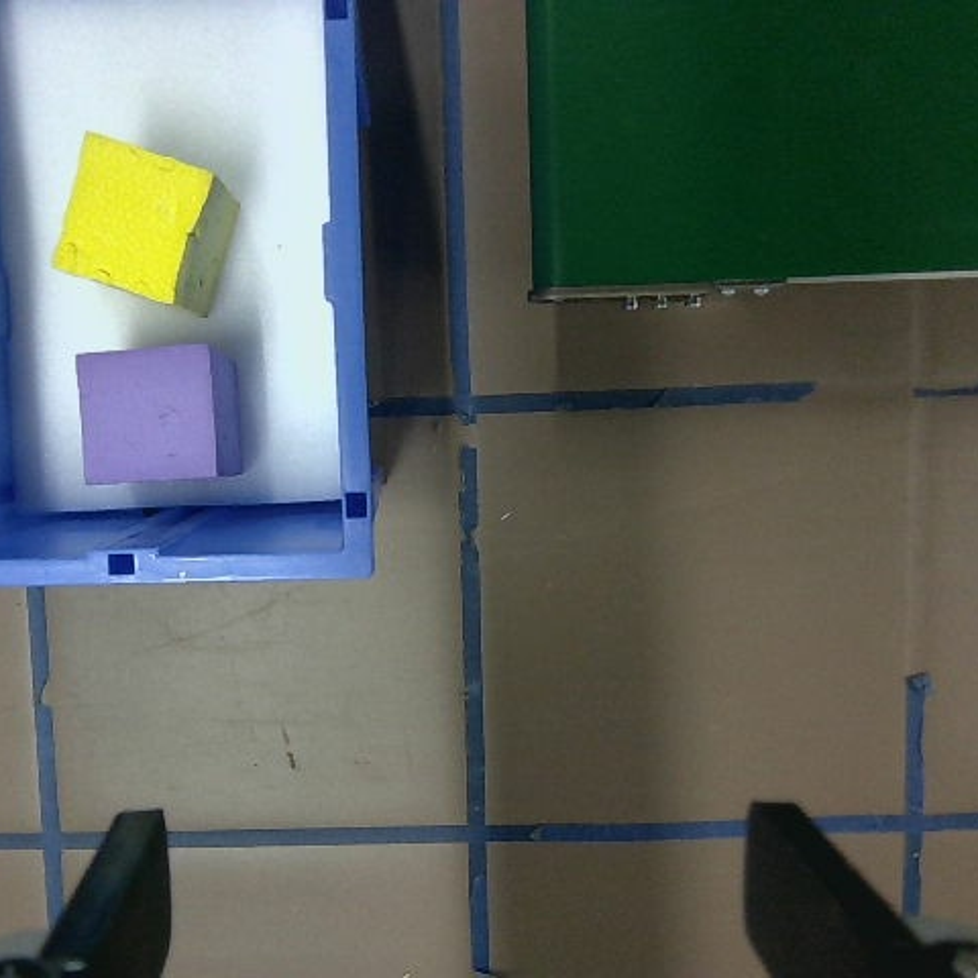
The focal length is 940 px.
The estimated width of the yellow block is 77mm.
The range from the camera to the yellow block is 408mm.
